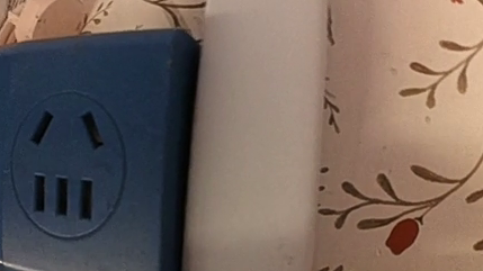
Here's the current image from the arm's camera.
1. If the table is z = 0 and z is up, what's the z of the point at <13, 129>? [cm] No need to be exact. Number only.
7
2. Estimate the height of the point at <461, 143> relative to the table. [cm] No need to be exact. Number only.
0
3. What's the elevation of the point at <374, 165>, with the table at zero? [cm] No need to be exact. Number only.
0
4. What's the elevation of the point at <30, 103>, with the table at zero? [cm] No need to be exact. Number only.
7
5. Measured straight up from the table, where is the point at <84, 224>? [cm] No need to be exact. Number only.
6
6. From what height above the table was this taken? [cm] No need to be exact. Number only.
11
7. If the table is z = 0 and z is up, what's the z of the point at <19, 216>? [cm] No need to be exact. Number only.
7
